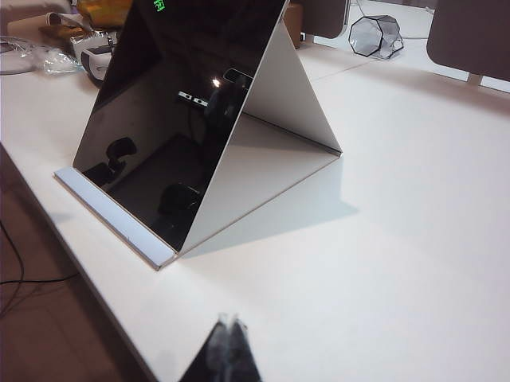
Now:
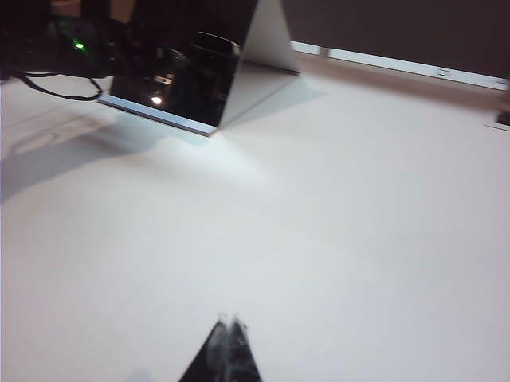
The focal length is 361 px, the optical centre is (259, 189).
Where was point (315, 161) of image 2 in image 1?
[473, 197]
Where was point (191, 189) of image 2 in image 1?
[339, 205]
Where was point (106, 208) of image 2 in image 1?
[260, 210]
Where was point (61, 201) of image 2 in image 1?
[222, 197]
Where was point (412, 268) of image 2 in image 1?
out of view
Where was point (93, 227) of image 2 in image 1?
[250, 226]
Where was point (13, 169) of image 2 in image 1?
hidden
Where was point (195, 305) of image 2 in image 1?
[350, 325]
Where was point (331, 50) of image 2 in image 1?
[482, 77]
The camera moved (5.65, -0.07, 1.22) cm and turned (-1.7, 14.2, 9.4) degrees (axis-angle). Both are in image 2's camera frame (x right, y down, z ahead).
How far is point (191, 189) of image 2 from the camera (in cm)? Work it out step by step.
Match in image 1: (339, 205)
Lens distortion: small
Corrected for the turn = (339, 205) rotated by (1.7, -14.2, -9.4) degrees = (249, 188)
Parallax in x = 249 − 191 = 58 px
Pixels from centre = 249 − 259 = -10 px
Depth = (focal length × move right − pixels from centre × move ahead) ÷ parallax = (361 × 5.65 − (-10) × 1.22) ÷ 58 = (2039.65 − (-12.2)) ÷ 58 = 2051.85 ÷ 58 = 35.4 cm
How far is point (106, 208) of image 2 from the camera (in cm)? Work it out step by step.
Match in image 1: (260, 210)
Lens distortion: small
Corrected for the turn = (260, 210) rotated by (1.7, -14.2, -9.4) degrees = (172, 207)
Parallax in x = 172 − 106 = 66 px
Pixels from centre = 172 − 259 = -87 px
Depth = (focal length × move right − pixels from centre × move ahead) ÷ parallax = (361 × 5.65 − (-87) × 1.22) ÷ 66 = (2039.65 − (-106.14)) ÷ 66 = 2145.79 ÷ 66 = 32.5 cm
